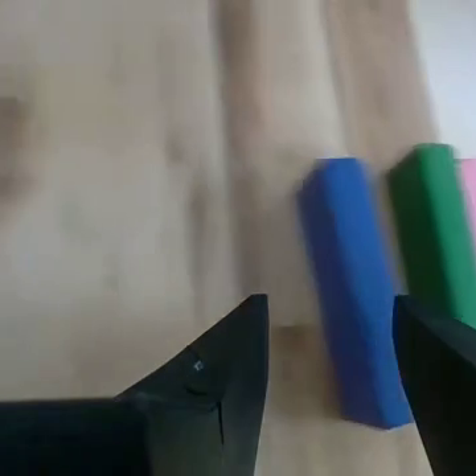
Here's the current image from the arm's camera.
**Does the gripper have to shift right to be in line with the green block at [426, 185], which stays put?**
yes

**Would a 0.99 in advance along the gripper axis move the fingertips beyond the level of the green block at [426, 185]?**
no

